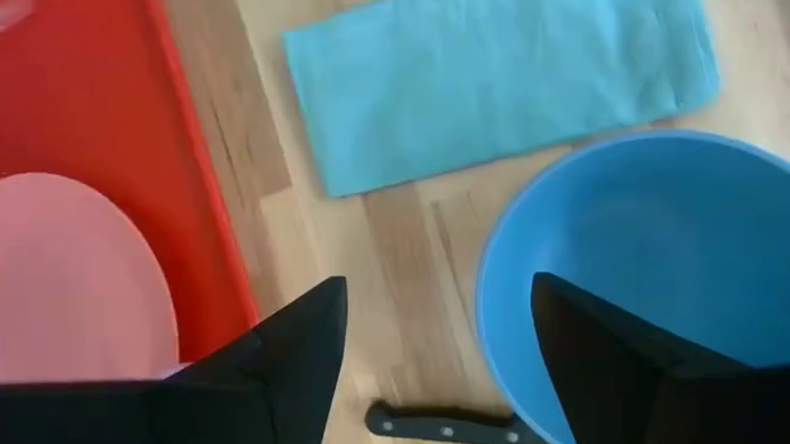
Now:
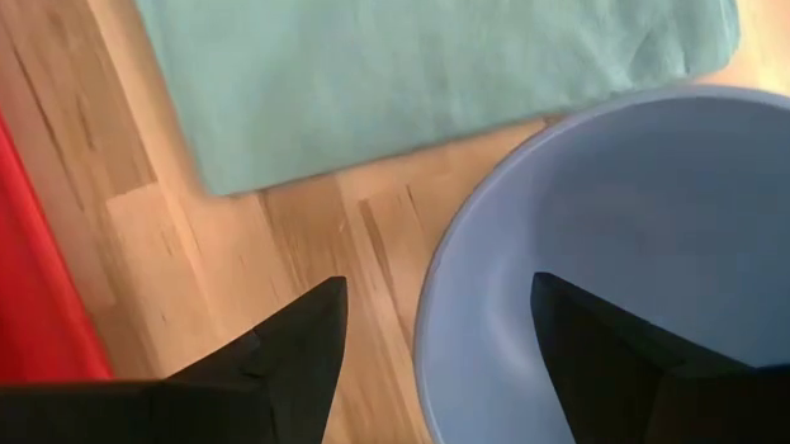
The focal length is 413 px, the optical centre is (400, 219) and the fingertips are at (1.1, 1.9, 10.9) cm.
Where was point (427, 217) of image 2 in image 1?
[482, 216]
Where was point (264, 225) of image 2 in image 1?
[364, 218]
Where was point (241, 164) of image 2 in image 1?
[350, 174]
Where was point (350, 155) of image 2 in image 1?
[426, 169]
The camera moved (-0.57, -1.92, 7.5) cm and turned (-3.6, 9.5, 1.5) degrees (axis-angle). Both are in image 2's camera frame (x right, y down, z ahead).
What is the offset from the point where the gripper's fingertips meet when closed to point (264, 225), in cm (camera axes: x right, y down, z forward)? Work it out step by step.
In image 1: (364, 218)
Lens distortion: small
Without the rotation = (364, 218) rotated by (3.6, -9.5, -1.5) degrees = (293, 193)
Parallax in y = 193 − 225 = -32 px
Pixels from centre = 193 − 219 = -26 px
Depth = (focal length × move down − pixels from centre × move ahead) ÷ parallax = (413 × (-1.92) − (-26) × 7.5) ÷ (-32) = (-792.96 − (-195)) ÷ (-32) = -597.96 ÷ (-32) = 18.7 cm
Right of the camera = (x − centre x) × depth ÷ focal length = (264 − 400) × 18.7 ÷ 413 = -6.2 cm
Down from the camera = (y − centre y) × depth ÷ focal length = (225 − 219) × 18.7 ÷ 413 = 0.3 cm
Offset = (right, down, depth) − fingertips = (-6.2, 0.3, 18.7) − (1.1, 1.9, 10.9) = (-7.3, -1.6, 7.8) cm
Is that point where the fingertips would close? no
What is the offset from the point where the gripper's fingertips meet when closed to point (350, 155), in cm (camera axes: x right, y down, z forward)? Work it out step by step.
In image 1: (426, 169)
Lens distortion: small, but the shift is too small to rely on once the turn is undone
Depth ≈ 18.5 cm
Right of the camera = (x − centre x) × depth ÷ focal length = (350 − 400) × 18.5 ÷ 413 = -2.2 cm
Down from the camera = (y − centre y) × depth ÷ focal length = (155 − 219) × 18.5 ÷ 413 = -2.9 cm
Offset = (right, down, depth) − fingertips = (-2.2, -2.9, 18.5) − (1.1, 1.9, 10.9) = (-3.3, -4.8, 7.6) cm
Is that point where the fingertips would close? no
